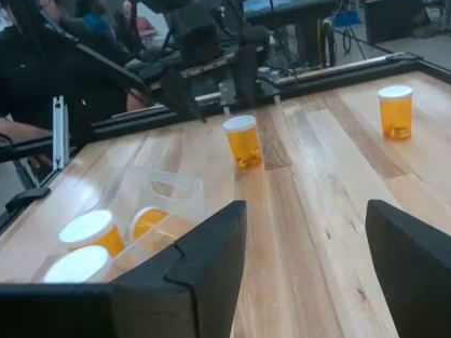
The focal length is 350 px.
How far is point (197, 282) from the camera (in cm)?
6.1
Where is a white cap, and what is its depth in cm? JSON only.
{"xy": [82, 266], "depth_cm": 25.3}
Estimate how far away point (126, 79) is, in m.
0.688
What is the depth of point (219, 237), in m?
0.078
